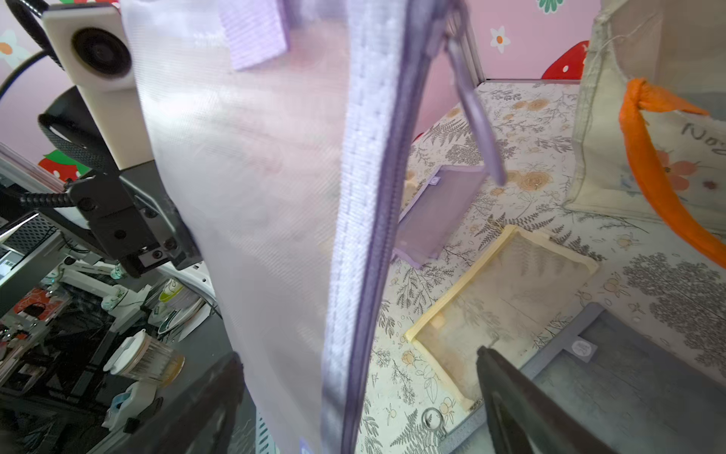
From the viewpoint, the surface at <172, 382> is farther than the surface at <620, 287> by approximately 0.363 m.
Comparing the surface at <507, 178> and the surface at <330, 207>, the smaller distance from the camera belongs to the surface at <330, 207>.
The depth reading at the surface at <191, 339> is 0.728 m.
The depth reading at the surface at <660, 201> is 0.205 m.
